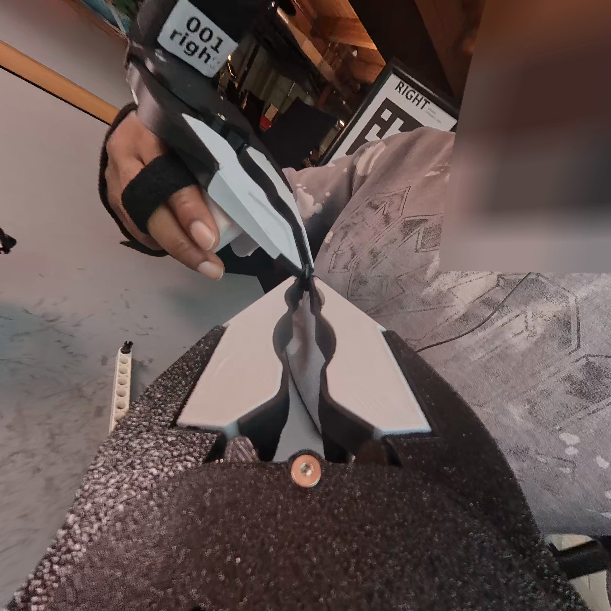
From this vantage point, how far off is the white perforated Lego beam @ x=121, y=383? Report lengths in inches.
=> ~6.6 inches
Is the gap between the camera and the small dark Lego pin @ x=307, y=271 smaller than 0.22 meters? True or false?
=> True
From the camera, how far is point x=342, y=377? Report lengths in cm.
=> ~7.7 centimeters
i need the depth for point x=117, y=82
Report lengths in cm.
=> ~57.6 centimeters
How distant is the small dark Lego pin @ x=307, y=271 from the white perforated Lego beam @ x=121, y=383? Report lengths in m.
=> ~0.142 meters
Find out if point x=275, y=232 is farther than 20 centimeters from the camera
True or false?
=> False
